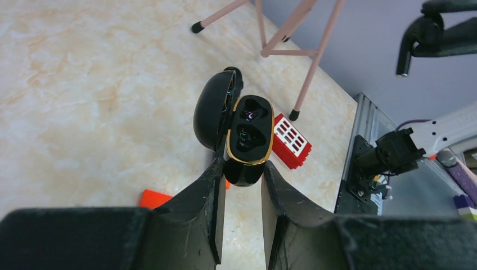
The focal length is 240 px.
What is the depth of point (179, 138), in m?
0.400
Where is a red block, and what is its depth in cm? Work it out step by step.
Position in the image: (292, 146)
Endpoints: (275, 153), (298, 132)
Size in pixels = √((298 − 275)² + (153 − 132)²) = 31 px
Physical size ≈ 6.7 cm
Depth = focal length × physical size / size in pixels = 240 × 6.7 / 31 = 51.9 cm
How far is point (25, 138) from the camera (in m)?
0.293
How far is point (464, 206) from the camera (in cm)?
76.9
